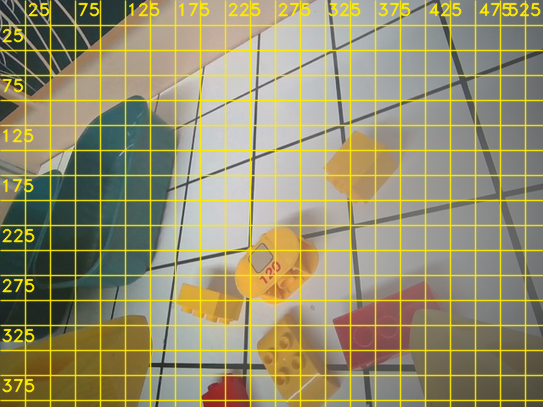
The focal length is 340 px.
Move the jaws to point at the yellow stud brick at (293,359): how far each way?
Shift it 12 mm to the right and 121 mm down.

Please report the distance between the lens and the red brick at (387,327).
Around 200 mm.

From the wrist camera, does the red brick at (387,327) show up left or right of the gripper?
Hmm, right.

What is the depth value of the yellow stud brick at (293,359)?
That's 226 mm.

